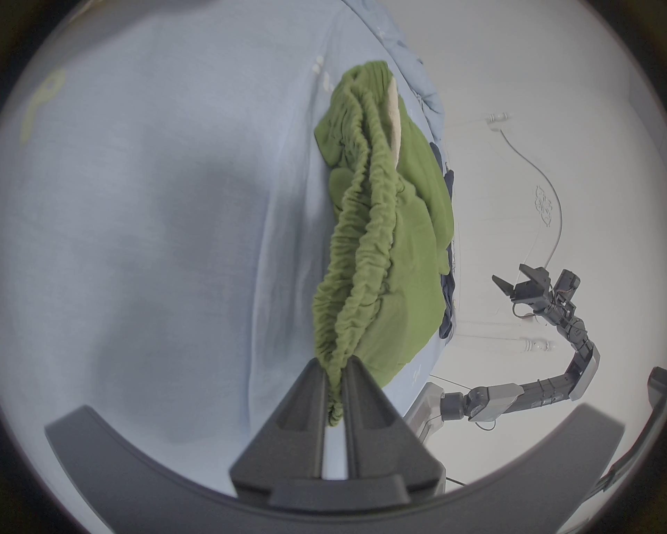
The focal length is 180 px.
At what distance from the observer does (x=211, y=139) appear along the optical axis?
2.28 inches

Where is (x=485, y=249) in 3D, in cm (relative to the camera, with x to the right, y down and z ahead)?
(77.8, -8.7, 75.9)

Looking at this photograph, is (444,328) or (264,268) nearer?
(264,268)

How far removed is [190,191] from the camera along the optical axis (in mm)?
55

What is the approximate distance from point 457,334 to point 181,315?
1.066m

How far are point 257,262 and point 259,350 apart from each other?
0.145 ft

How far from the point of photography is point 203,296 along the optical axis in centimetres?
6.2

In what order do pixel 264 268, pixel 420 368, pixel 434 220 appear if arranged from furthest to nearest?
pixel 420 368, pixel 434 220, pixel 264 268

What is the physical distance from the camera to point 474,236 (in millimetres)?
805

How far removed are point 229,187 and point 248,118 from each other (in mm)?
41

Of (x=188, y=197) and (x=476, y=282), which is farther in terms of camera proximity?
(x=476, y=282)

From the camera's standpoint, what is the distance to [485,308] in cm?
71.8

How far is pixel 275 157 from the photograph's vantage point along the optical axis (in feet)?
0.278

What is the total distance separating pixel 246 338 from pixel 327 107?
0.166m

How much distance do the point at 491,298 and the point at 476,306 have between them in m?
0.084

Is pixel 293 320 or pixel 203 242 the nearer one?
pixel 203 242

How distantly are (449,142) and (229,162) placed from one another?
1.440 metres

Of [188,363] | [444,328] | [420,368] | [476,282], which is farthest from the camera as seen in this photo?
[476,282]

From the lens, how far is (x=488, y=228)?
0.755m

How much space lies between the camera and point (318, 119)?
10.7 cm

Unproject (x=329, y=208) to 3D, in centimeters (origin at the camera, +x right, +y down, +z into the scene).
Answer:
(-0.3, -3.9, 11.8)

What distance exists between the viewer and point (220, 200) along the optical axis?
2.56 inches

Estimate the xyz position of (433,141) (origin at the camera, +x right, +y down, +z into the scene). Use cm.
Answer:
(45.0, -56.9, 65.4)
